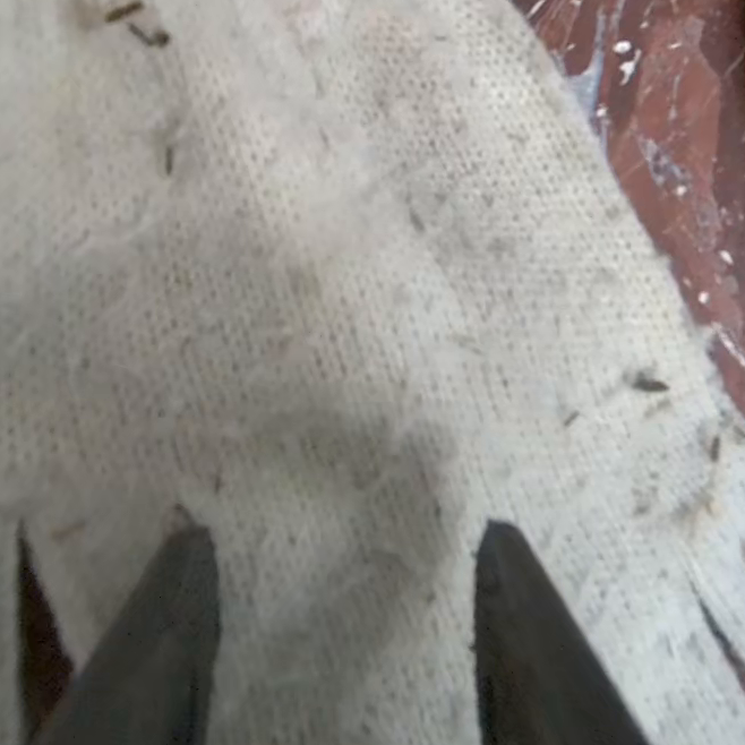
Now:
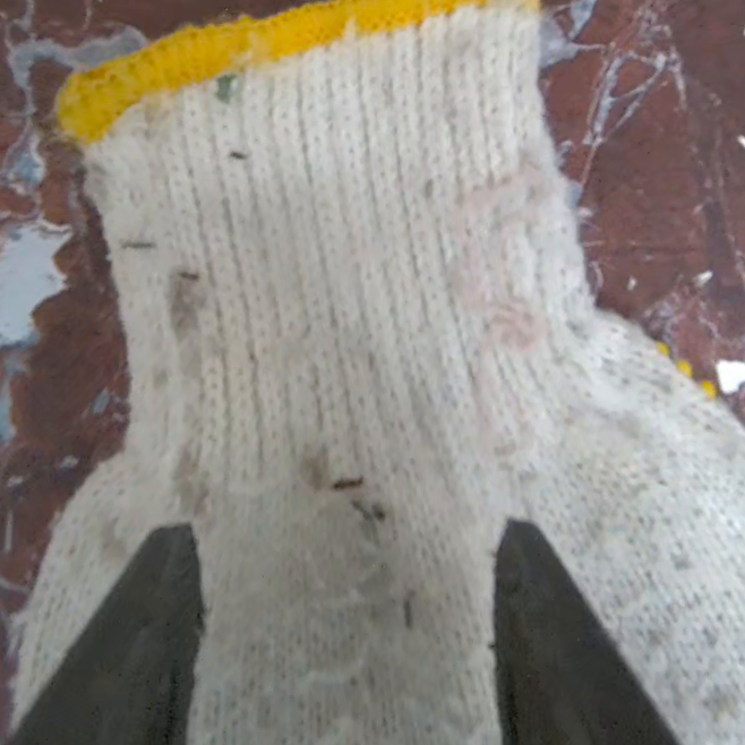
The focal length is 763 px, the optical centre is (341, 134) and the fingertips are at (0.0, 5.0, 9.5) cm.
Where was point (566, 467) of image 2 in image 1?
[353, 39]
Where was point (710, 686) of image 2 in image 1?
[491, 237]
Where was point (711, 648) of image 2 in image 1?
[489, 209]
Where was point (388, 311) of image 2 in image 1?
out of view
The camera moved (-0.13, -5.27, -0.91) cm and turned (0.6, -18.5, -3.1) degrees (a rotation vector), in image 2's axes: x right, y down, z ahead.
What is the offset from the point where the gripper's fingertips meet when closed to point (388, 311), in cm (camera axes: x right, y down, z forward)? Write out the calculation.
Same point in image 1: out of view, so can't triangulate
Depth ≈ 11.0 cm
Right of the camera ≈ 0.7 cm
Down from the camera ≈ 2.4 cm
Offset = (right, down, depth) - fingertips = (0.7, 2.4, 11.0) - (0.0, 5.0, 9.5) = (0.7, -2.6, 1.5) cm
Would closing now pinch that exact spot? no
